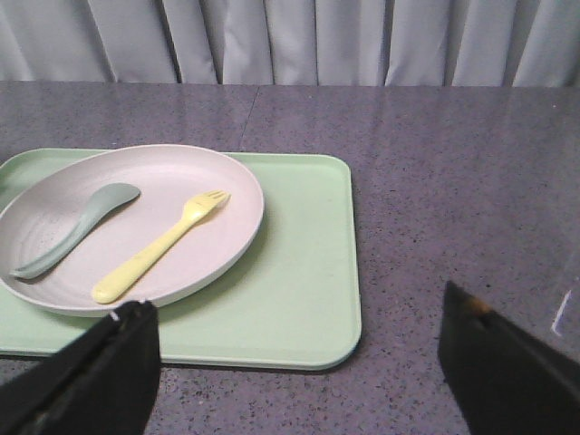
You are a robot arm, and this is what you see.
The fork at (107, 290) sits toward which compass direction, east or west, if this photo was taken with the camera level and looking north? west
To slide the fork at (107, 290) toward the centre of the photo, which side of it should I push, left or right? left
